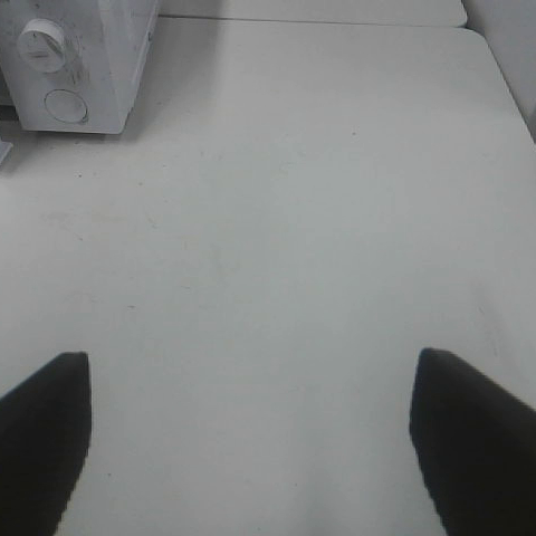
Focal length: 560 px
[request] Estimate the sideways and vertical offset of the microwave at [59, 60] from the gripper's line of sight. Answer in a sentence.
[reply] Move 14.4 centimeters to the left and 5.1 centimeters up.
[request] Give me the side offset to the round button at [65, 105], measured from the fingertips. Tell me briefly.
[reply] 15.7 centimeters to the left, more or less.
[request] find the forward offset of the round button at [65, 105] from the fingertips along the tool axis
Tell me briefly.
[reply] Approximately 40.9 centimeters.
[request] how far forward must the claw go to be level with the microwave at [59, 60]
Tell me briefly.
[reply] Around 36.8 centimeters to go.
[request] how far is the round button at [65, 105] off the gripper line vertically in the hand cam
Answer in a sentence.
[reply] Go 1.2 centimeters up.
